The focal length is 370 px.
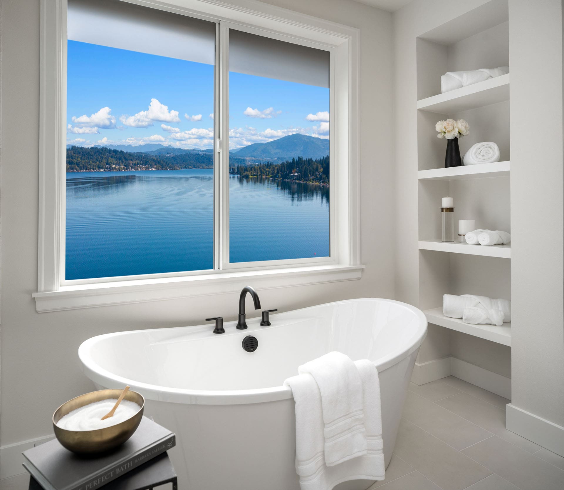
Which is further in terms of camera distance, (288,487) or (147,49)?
(147,49)

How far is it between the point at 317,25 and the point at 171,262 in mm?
1860

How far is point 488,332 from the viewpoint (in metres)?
2.26

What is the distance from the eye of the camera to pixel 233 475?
1.30 meters

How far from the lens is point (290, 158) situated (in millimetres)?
2707

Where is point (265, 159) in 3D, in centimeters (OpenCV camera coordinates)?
(-12, -60, 260)

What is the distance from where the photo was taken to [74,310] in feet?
6.13

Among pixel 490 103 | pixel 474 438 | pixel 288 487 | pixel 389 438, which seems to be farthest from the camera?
pixel 490 103

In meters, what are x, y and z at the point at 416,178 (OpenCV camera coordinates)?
(0.99, -0.49, 2.69)

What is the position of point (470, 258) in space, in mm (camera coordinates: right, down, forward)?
(1404, 102, 2738)

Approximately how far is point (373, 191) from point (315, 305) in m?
0.99

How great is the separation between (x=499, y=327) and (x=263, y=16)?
245 centimetres

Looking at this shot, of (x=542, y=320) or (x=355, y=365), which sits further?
(x=542, y=320)

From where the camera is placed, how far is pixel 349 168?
2.68m

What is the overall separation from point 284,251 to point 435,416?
1.42m

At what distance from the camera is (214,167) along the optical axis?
2.40m

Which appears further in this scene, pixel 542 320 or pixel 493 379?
pixel 493 379

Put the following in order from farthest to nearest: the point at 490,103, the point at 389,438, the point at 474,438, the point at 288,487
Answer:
the point at 490,103, the point at 474,438, the point at 389,438, the point at 288,487

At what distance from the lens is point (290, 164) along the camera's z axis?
2707 millimetres

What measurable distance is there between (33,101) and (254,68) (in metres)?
1.36

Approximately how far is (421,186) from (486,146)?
1.63 feet

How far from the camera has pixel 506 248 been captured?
2.16 meters

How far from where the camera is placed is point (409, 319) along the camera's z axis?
211cm
